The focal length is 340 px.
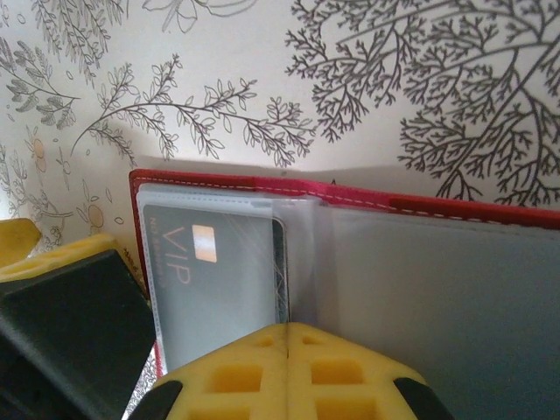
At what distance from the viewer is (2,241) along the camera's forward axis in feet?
0.594

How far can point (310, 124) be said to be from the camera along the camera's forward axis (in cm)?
8.8

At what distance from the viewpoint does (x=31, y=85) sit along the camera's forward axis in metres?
0.170

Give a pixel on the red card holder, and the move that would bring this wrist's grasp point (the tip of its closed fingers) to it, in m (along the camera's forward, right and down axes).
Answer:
[350,198], offset (-0.009, 0.016, -0.038)

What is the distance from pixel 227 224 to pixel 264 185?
0.017 metres

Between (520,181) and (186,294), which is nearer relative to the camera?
(520,181)

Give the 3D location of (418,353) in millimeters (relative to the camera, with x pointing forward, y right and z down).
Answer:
(83, 33, 35)

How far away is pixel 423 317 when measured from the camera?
0.262 feet

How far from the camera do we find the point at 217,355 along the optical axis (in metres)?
0.072

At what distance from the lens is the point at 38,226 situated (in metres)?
0.202

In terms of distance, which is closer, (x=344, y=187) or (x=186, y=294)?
(x=344, y=187)

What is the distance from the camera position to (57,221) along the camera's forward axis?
0.185 metres

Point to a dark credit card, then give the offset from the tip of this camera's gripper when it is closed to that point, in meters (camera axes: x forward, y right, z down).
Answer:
(219, 280), offset (0.017, -0.022, -0.013)

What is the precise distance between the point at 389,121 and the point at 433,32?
0.063 feet

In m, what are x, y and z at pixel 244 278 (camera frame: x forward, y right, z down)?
(0.104, -0.012, 0.021)

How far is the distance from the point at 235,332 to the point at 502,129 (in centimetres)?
9.3

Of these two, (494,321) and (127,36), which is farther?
(127,36)

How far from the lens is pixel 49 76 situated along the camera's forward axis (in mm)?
158

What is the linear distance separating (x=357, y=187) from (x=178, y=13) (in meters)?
0.079
